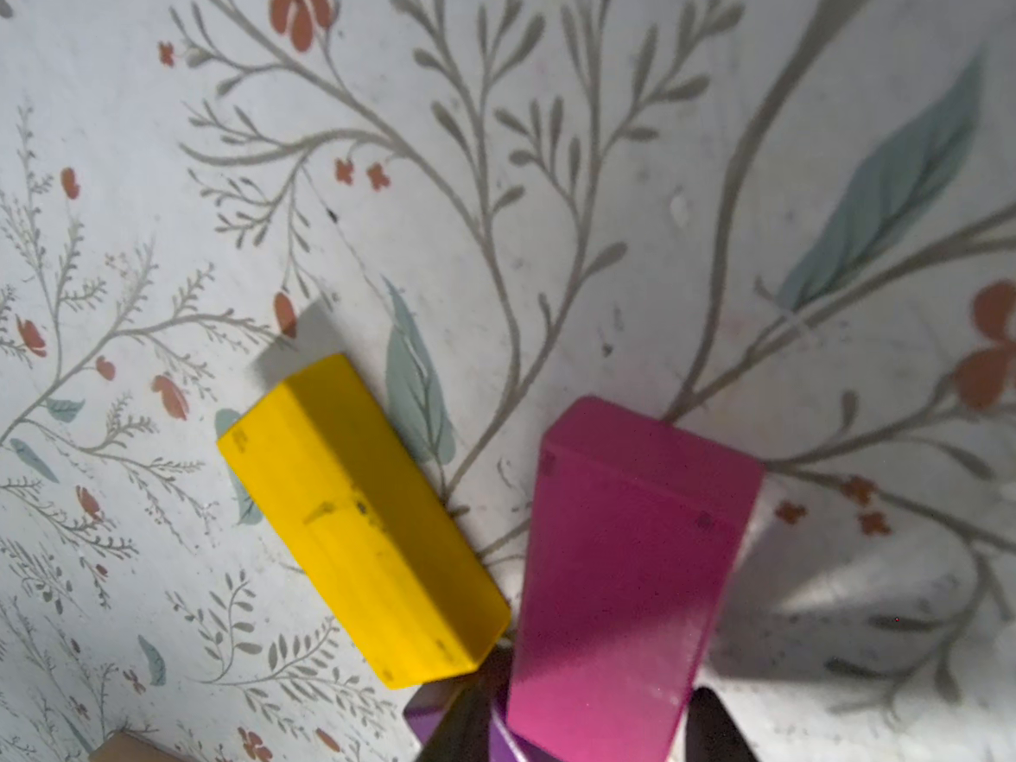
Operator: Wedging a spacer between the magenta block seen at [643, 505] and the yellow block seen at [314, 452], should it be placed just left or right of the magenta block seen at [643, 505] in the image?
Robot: Left
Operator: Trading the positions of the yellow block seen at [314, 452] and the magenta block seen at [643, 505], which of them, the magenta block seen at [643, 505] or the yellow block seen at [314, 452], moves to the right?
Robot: The yellow block
